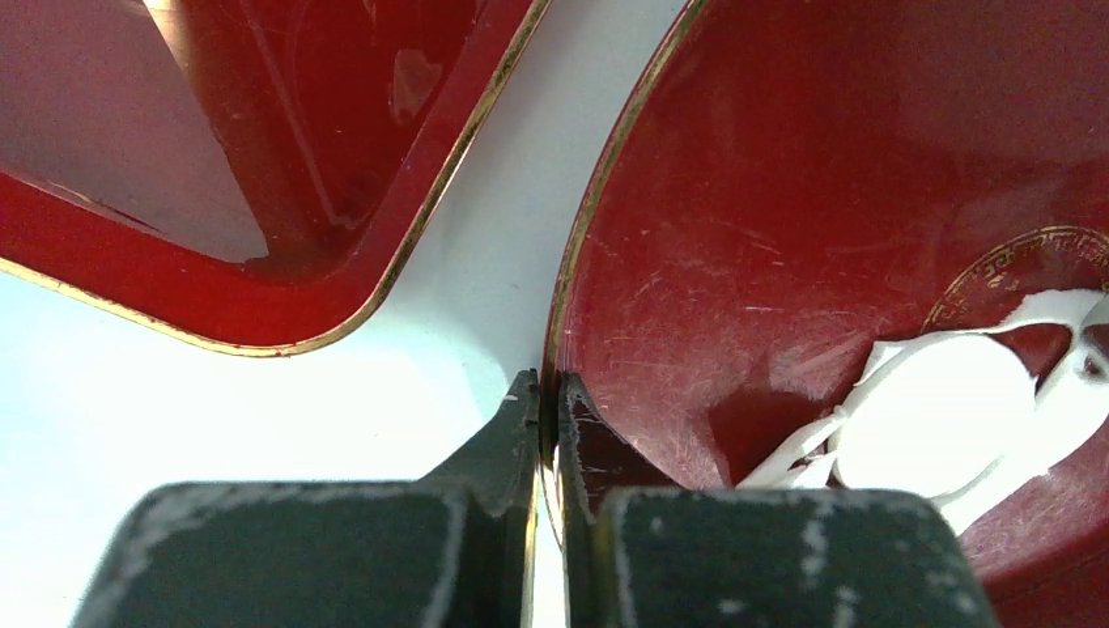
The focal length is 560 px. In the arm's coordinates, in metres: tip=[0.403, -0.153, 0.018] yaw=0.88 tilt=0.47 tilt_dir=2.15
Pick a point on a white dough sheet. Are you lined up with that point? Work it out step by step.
White dough sheet: at (944, 431)
Going straight down, the gripper lands at: (550, 378)
Gap right in the image ≈ 0.127 m
Gap up in the image ≈ -0.029 m
Image right, in the arm's axes = (cos(yaw), sin(yaw)) = (cos(0.88), sin(0.88)) = (0.637, 0.771)
Image up, in the arm's axes = (-sin(yaw), cos(yaw)) = (-0.771, 0.637)
Move = gap right × image right + gap up × image up = 0.127 × (0.637, 0.771) + (-0.029) × (-0.771, 0.637) = (0.103, 0.079) m
Goal = tip + move = (0.403, -0.153) + (0.103, 0.079) = (0.506, -0.074) m
Length of the move = √(0.103² + 0.079²) = 0.130 m
Lined up (within 0.02 m)? 0.130 ≥ 0.02, so no
